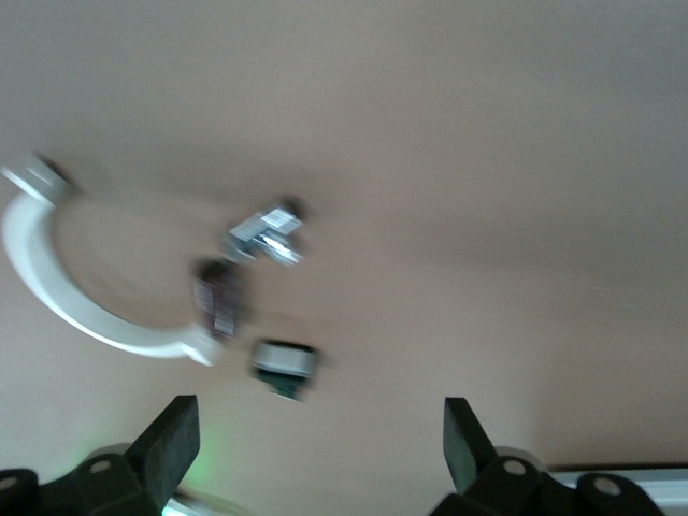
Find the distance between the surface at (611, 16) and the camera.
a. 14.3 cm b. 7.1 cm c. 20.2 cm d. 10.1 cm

c

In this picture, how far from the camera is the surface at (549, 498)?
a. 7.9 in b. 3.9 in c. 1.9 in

b

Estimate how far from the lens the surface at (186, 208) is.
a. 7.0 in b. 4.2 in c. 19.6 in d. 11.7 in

d

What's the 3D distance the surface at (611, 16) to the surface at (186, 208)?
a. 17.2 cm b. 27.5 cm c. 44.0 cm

b

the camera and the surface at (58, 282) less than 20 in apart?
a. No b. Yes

b

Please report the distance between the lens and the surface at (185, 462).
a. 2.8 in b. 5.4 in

b

